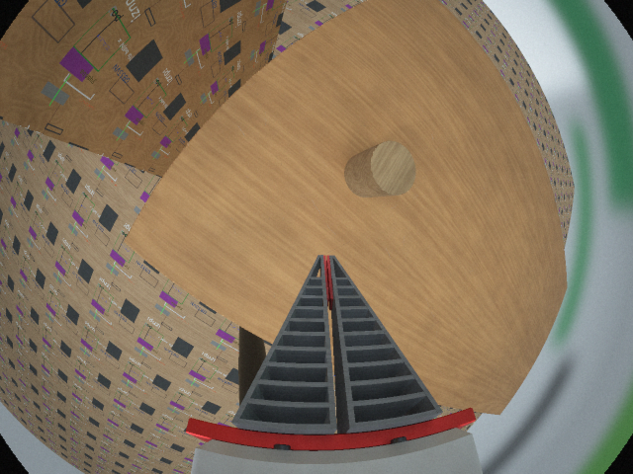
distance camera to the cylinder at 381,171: 21 cm
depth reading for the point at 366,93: 26 cm
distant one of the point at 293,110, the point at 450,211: the point at 450,211
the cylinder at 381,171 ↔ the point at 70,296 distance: 170 cm
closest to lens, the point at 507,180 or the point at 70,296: the point at 507,180
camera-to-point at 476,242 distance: 36 cm
